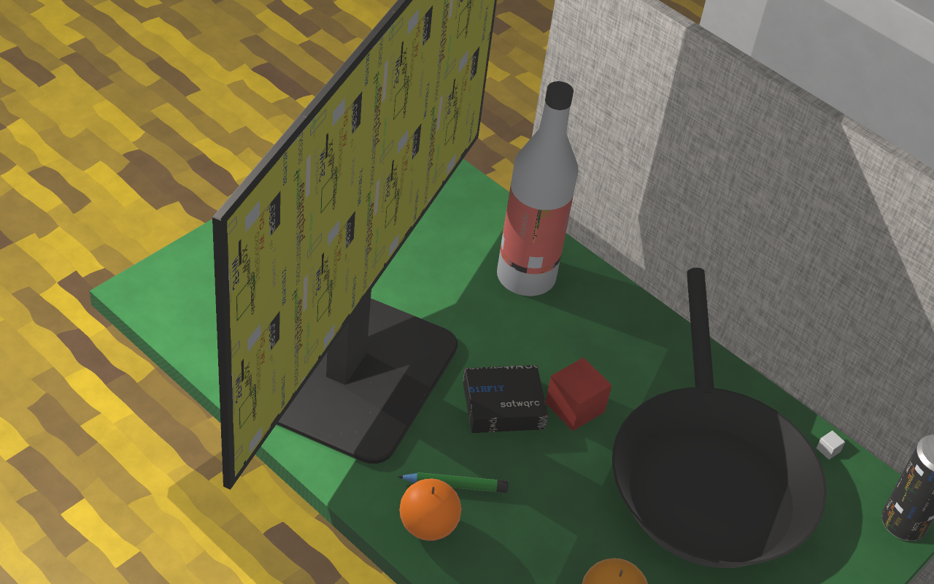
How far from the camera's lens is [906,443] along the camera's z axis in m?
2.190

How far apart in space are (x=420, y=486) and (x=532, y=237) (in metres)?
0.365

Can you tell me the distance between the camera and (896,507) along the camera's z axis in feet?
5.371

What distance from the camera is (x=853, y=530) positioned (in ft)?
5.460

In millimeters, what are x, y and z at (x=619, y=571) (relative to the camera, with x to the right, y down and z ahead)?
(156, 286, 1520)

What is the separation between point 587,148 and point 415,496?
0.945 m

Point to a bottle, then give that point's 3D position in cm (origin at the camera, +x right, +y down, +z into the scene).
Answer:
(540,201), at (8.6, -10.6, 174.0)

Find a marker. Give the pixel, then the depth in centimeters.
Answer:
(462, 482), 164.2 centimeters

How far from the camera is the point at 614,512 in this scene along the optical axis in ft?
5.413

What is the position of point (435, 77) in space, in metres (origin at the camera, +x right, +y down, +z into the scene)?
(-0.033, -0.227, 1.568)

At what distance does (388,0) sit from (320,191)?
8.022 ft

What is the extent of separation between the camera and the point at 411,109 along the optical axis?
1.535 m

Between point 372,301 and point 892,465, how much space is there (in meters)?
0.898

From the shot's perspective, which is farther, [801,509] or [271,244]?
[801,509]

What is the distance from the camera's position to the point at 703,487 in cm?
168.0

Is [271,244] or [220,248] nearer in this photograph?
[220,248]

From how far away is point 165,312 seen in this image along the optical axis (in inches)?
70.25

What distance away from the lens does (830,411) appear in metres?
2.272
